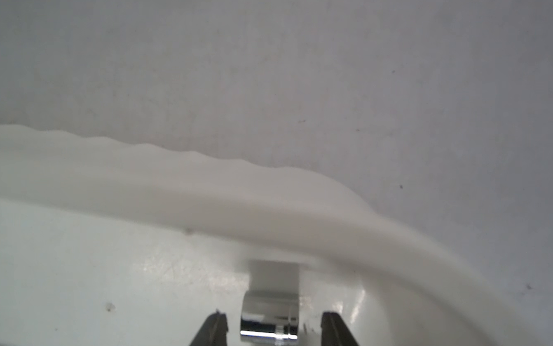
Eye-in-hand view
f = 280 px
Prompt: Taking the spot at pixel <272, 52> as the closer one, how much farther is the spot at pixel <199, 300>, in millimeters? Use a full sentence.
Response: From the viewpoint, the spot at pixel <199, 300> is farther than the spot at pixel <272, 52> by approximately 23 mm.

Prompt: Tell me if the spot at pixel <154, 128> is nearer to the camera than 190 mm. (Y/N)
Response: Y

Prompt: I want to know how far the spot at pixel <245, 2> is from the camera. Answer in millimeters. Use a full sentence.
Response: The estimated depth of the spot at pixel <245, 2> from the camera is 88 mm.

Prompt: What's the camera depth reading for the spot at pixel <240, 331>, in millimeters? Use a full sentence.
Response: The spot at pixel <240, 331> lies at roughly 107 mm from the camera.

